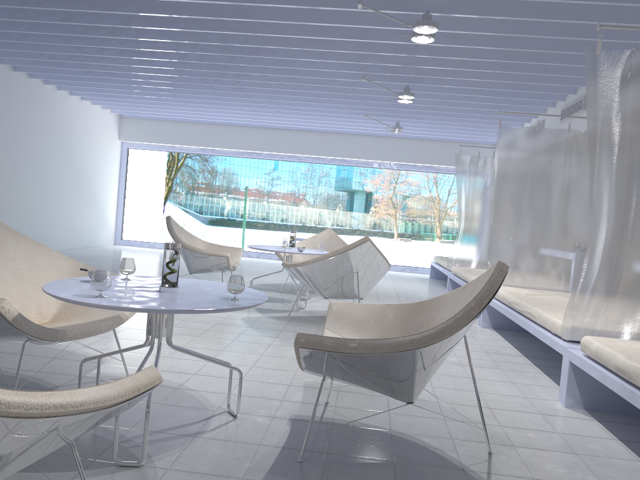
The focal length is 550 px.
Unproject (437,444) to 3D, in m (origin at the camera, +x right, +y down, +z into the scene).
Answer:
(0.47, 0.82, 2.23)

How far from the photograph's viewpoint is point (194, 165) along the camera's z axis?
1225cm

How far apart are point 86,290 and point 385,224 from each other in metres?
10.2

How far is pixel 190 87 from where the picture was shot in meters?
7.52

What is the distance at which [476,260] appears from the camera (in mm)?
7239

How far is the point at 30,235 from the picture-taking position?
807 cm

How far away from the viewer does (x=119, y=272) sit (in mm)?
6666

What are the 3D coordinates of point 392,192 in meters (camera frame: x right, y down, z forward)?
(1.55, -1.01, 11.87)

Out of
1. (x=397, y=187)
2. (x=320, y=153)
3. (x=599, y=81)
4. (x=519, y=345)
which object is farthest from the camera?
(x=397, y=187)

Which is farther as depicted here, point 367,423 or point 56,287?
point 367,423

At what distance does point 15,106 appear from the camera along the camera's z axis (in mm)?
7483

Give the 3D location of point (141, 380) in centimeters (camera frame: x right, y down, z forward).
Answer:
(-41, 32, 126)

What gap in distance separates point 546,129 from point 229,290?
158 inches

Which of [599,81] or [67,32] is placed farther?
[67,32]

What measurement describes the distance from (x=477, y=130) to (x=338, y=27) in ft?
15.3

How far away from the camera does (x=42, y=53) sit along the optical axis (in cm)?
659

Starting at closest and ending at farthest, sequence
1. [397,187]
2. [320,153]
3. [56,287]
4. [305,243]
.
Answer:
[56,287] < [305,243] < [320,153] < [397,187]

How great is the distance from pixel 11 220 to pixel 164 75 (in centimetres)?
293

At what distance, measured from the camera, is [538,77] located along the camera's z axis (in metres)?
5.75

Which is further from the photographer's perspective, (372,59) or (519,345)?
(372,59)

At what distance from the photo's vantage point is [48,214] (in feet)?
27.8

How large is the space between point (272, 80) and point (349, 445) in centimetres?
537

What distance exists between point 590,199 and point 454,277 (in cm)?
393
